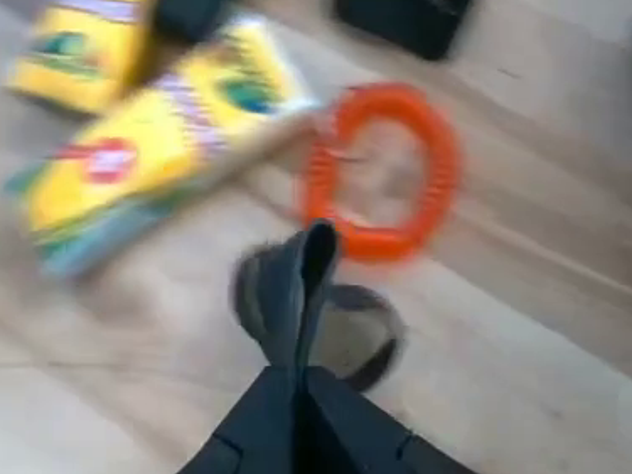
Which of the yellow crayon packet at 231,100 or the orange coil would come nearer the other if slid rightward in the camera's view? the yellow crayon packet
In a mirrored copy of this image, which would be further right, the orange coil or the yellow crayon packet at 231,100? the yellow crayon packet
